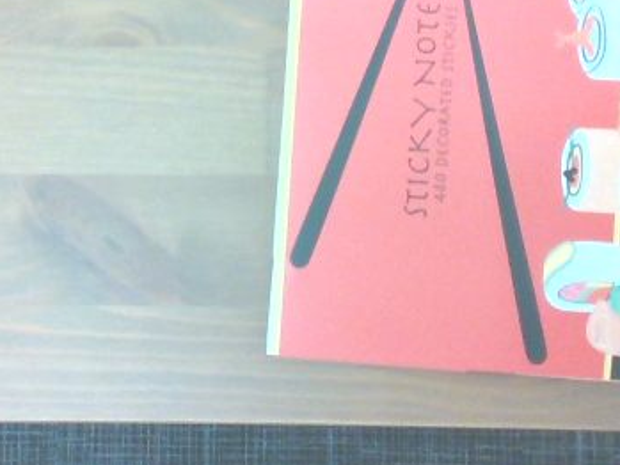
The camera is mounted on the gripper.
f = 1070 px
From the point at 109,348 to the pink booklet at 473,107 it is 15 centimeters.
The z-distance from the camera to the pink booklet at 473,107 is 37 centimeters.
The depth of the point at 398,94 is 37 centimeters.
